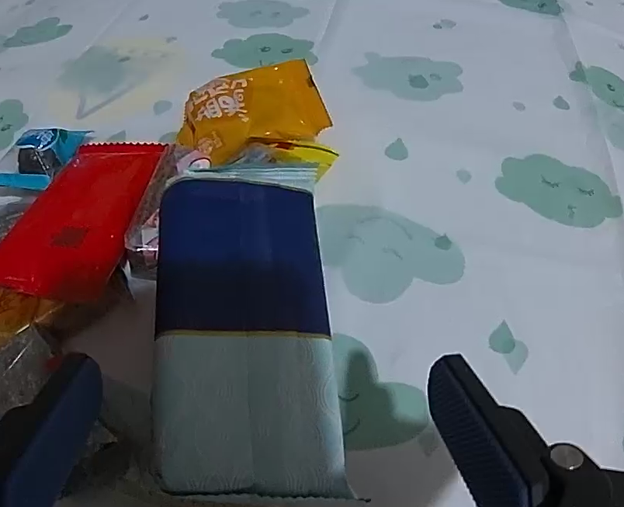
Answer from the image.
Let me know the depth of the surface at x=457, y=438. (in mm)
I'd estimate 100 mm.
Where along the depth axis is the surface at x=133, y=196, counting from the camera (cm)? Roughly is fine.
Roughly 19 cm from the viewpoint.
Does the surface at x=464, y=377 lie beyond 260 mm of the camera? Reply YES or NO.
NO
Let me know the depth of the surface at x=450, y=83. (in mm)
About 264 mm.
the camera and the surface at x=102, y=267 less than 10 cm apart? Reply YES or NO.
NO
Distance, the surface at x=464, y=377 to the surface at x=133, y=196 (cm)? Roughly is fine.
15 cm
